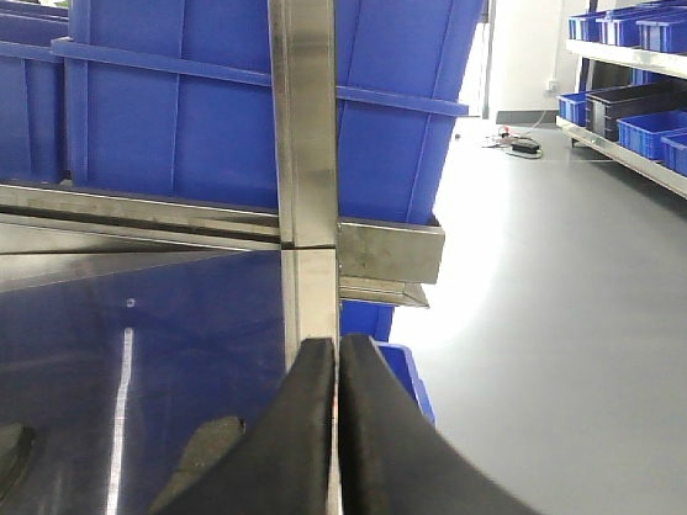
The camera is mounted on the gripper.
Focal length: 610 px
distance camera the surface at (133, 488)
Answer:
33.5cm.
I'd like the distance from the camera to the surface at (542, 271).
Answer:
270.2cm.
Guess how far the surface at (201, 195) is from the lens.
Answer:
72.9cm.
